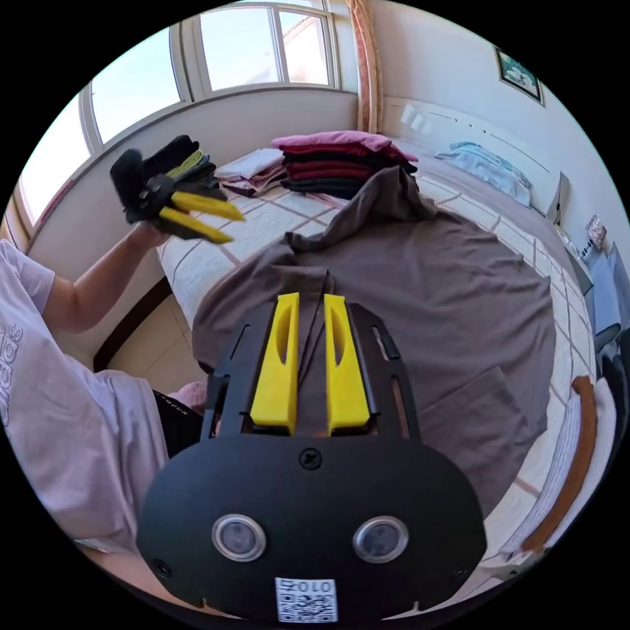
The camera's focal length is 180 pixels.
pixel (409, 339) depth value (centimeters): 23.2
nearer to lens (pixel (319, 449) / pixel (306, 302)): pixel (319, 449)
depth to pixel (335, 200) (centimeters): 44.1
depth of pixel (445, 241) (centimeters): 34.9
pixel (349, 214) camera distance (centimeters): 33.3
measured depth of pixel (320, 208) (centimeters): 45.3
